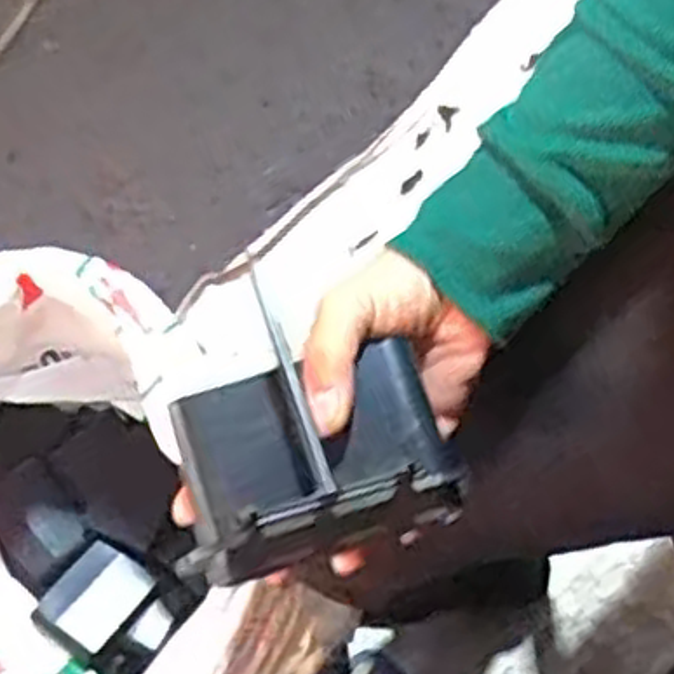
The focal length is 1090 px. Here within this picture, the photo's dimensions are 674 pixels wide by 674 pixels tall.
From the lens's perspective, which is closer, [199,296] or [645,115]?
[645,115]

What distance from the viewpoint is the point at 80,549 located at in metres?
1.01

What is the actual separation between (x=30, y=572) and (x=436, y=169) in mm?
612

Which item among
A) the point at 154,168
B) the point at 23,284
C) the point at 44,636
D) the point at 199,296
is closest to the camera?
the point at 23,284

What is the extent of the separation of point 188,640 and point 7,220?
2.277ft

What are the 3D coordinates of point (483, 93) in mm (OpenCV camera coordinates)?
(168, -279, 1260)

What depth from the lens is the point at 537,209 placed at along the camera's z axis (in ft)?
1.54

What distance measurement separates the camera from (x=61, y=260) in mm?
843

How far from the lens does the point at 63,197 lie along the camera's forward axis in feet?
4.21

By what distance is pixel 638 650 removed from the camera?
3.456 feet

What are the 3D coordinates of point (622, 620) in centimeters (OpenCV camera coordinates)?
(28.7, 28.6, 106.1)

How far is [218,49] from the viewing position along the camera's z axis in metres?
1.32

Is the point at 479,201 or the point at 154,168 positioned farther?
the point at 154,168

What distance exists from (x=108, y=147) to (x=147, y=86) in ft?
0.29

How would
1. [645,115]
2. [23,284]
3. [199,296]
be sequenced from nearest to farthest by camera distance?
[645,115]
[23,284]
[199,296]

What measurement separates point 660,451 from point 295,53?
0.91 metres

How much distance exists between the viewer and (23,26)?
1.34 meters

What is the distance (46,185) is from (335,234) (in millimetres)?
337

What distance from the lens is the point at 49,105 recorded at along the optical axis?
4.244ft

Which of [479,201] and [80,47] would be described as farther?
[80,47]

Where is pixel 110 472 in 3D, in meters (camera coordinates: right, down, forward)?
(-0.211, 0.128, 1.031)

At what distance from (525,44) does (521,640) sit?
2.226 feet

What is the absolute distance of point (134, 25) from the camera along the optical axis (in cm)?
133.6
